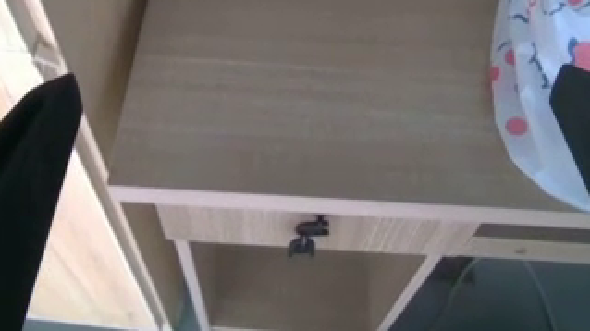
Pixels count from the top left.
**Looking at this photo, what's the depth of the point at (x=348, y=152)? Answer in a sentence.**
Relative to the camera, the point at (x=348, y=152) sits at a depth of 20.3 in.

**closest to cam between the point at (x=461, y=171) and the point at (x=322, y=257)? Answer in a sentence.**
Between the point at (x=461, y=171) and the point at (x=322, y=257), the one closer to the camera is the point at (x=461, y=171).

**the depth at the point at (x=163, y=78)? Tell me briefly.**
The camera depth at the point at (x=163, y=78) is 21.2 in.

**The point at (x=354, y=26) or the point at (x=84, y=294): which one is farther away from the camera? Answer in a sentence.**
Ranking the point at (x=354, y=26) and the point at (x=84, y=294) by depth, the farther comes out as the point at (x=84, y=294).

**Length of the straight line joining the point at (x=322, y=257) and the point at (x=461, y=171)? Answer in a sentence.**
The vector from the point at (x=322, y=257) to the point at (x=461, y=171) has a length of 24.3 in.

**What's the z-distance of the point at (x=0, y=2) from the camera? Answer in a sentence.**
The point at (x=0, y=2) has a depth from the camera of 14.2 in.

